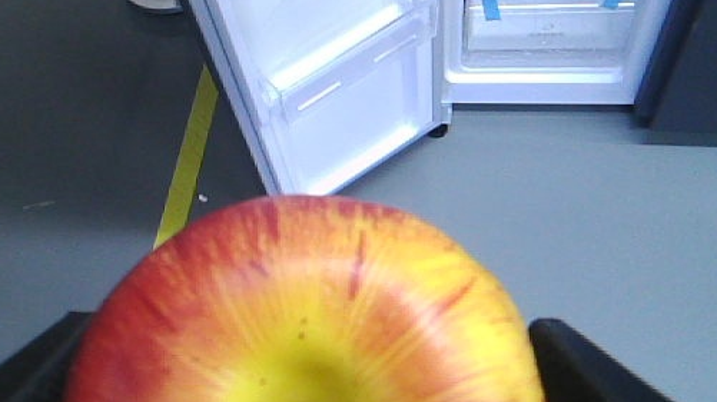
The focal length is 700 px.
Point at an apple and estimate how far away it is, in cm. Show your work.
Position in the image: (306, 378)
Edge pixels: (69, 376), (537, 376)
Size in the image = 537 - 69 = 468 px
Real size ~ 6.3 cm
Depth = focal length * real size / size in the image = 700 * 6.3 / 468 = 9.4 cm
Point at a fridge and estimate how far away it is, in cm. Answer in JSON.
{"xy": [364, 2], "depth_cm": 99.7}
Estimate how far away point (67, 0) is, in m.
1.817
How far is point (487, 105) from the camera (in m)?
1.435
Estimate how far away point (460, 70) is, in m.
1.368
